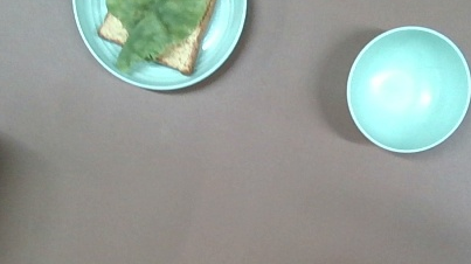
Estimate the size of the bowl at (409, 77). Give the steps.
Physical size ≈ 13.7 cm
Edges: (409, 27), (409, 152)
Size in the image = 152 - 27 = 125 px
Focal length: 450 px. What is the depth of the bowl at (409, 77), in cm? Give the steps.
Distance = focal length * physical size / size in the image = 450 * 13.7 / 125 = 49.3 cm
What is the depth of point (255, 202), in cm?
57.1
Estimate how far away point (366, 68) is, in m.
0.52
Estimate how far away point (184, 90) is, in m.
0.55
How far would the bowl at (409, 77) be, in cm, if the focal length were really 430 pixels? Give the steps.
Distance = focal length * physical size / size in the image = 430 * 13.7 / 125 = 47.1 cm
